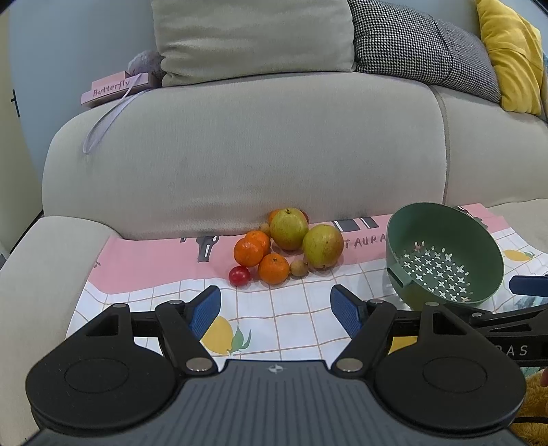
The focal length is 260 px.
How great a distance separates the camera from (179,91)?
1.350 ft

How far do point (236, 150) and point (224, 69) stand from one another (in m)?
0.17

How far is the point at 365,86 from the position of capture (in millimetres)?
430

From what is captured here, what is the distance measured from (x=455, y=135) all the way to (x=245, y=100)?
473 mm

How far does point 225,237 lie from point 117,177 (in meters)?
0.25

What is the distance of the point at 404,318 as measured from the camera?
0.09m

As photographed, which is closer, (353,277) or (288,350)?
(288,350)

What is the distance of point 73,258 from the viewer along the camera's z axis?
0.36 meters

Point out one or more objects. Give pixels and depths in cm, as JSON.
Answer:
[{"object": "empty green perforated plastic colander", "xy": [445, 254], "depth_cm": 37.0}, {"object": "lemon-print cloth", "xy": [301, 319], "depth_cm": 31.7}]

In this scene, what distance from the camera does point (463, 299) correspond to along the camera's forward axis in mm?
304

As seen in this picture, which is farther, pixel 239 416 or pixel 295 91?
pixel 295 91

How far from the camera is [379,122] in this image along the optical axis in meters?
0.44

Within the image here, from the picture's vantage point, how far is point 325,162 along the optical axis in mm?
453

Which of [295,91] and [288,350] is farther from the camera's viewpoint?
[295,91]

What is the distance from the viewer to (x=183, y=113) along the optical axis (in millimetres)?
410

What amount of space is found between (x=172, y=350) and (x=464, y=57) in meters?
0.76

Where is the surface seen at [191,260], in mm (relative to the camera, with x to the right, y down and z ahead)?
(-138, 49, 397)

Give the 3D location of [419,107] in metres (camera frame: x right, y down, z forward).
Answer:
(0.302, -0.259, 0.442)
